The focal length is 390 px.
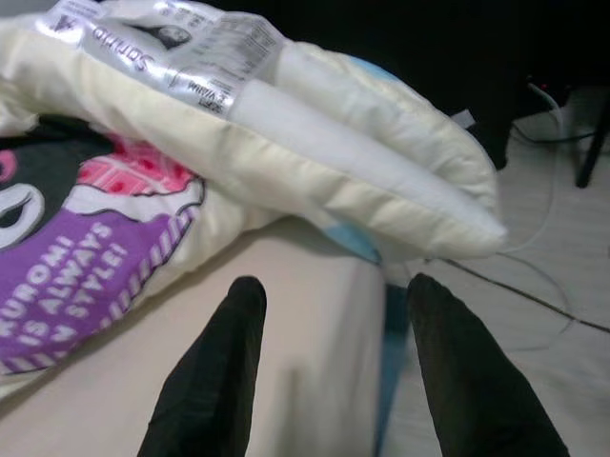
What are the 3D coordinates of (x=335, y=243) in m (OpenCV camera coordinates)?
(0.021, 0.011, 0.293)

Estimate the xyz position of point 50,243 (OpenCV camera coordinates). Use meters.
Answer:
(-0.152, 0.008, 0.227)

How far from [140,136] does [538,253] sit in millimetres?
792

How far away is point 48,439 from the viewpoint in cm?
21.2

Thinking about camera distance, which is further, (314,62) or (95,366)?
(314,62)

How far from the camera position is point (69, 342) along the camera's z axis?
0.752ft

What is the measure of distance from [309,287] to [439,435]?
0.187 metres

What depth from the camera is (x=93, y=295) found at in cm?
22.9

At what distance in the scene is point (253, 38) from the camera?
0.261 metres

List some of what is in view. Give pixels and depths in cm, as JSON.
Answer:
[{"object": "cream quilt", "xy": [287, 143], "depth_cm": 23.4}]

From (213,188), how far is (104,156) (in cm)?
8.0

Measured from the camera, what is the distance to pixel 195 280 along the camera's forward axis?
0.896ft

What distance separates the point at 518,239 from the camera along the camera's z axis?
0.810m

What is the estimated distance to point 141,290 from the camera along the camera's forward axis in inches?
9.70

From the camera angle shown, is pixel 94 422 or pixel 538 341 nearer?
pixel 94 422

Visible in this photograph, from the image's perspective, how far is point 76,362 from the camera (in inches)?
9.45

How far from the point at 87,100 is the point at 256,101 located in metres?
0.109

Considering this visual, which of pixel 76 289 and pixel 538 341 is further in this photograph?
pixel 538 341
